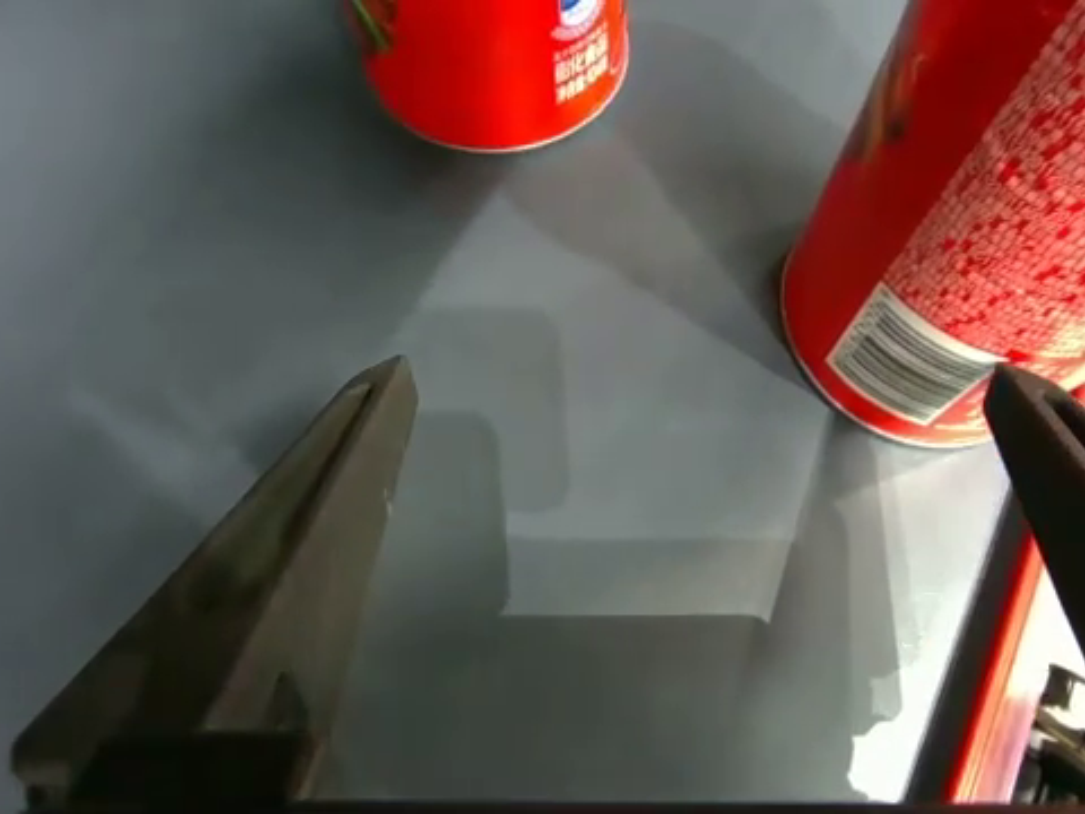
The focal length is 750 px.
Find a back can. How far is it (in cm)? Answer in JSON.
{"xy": [493, 66], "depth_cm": 15.9}
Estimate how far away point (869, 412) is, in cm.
15.9
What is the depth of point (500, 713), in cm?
14.2
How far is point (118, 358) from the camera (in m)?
0.16
